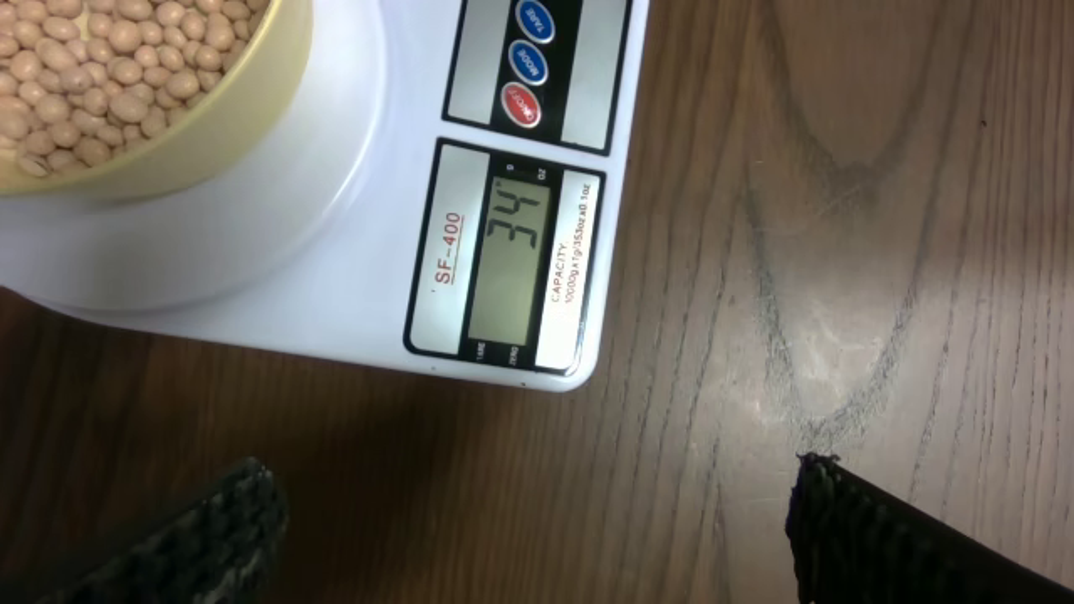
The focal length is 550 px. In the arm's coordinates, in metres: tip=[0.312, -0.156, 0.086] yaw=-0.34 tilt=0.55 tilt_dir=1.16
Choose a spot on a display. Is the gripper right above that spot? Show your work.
Display: at (512, 245)
Spot straight below the gripper: (525, 423)
Offset right in the image ≈ -0.005 m
Offset up in the image ≈ 0.059 m
Image right, in the arm's axes = (cos(yaw), sin(yaw)) = (cos(-0.34), sin(-0.34)) = (0.943, -0.333)
Image up, in the arm's axes = (-sin(yaw), cos(yaw)) = (0.333, 0.943)
Move = offset right × image right + offset up × image up = -0.005 × (0.943, -0.333) + 0.059 × (0.333, 0.943) = (0.015, 0.057) m
Goal = tip + move = (0.312, -0.156) + (0.015, 0.057) = (0.327, -0.099) m
Distance to move = √(0.015² + 0.057²) = 0.059 m
Lined up (within 0.02 m)? 0.059 ≥ 0.02, so no
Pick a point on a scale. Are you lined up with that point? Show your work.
Scale: at (396, 244)
Spot straight below the gripper: (525, 423)
Offset right in the image ≈ -0.040 m
Offset up in the image ≈ 0.057 m
Image right, in the arm's axes = (cos(yaw), sin(yaw)) = (cos(-0.34), sin(-0.34)) = (0.943, -0.333)
Image up, in the arm's axes = (-sin(yaw), cos(yaw)) = (0.333, 0.943)
Move = offset right × image right + offset up × image up = -0.040 × (0.943, -0.333) + 0.057 × (0.333, 0.943) = (-0.019, 0.067) m
Goal = tip + move = (0.312, -0.156) + (-0.019, 0.067) = (0.293, -0.089) m
Distance to move = √((-0.019)² + 0.067²) = 0.070 m
Lined up (within 0.02 m)? 0.070 ≥ 0.02, so no
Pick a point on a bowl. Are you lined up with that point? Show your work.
Bowl: at (232, 118)
Spot straight below the gripper: (525, 423)
Offset right in the image ≈ -0.067 m
Offset up in the image ≈ 0.075 m
Image right, in the arm's axes = (cos(yaw), sin(yaw)) = (cos(-0.34), sin(-0.34)) = (0.943, -0.333)
Image up, in the arm's axes = (-sin(yaw), cos(yaw)) = (0.333, 0.943)
Move = offset right × image right + offset up × image up = -0.067 × (0.943, -0.333) + 0.075 × (0.333, 0.943) = (-0.038, 0.093) m
Goal = tip + move = (0.312, -0.156) + (-0.038, 0.093) = (0.274, -0.063) m
Distance to move = √((-0.038)² + 0.093²) = 0.100 m
Lined up (within 0.02 m)? 0.100 ≥ 0.02, so no
